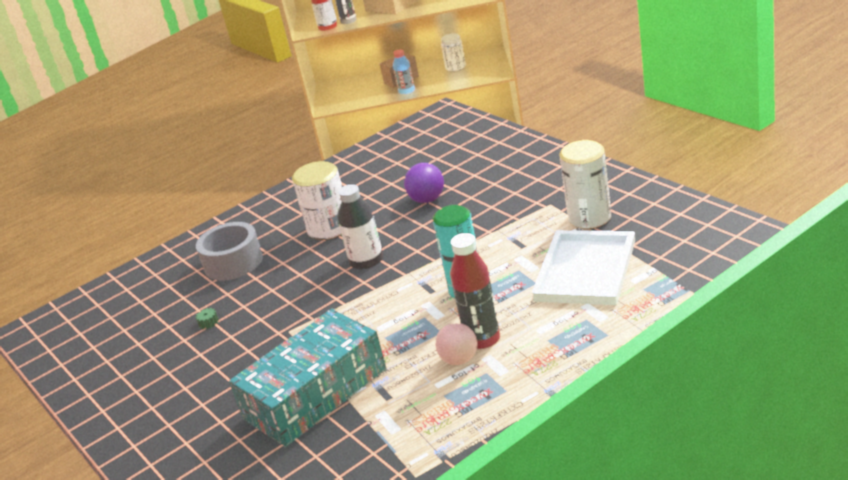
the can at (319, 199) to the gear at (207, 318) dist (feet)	0.9
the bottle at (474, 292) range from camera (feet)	4.6
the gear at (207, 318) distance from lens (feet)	5.2
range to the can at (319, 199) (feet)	5.6
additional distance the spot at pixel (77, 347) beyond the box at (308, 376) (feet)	0.9
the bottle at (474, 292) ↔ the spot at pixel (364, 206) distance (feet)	1.0
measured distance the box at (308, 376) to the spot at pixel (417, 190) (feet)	1.6
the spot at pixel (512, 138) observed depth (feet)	6.3
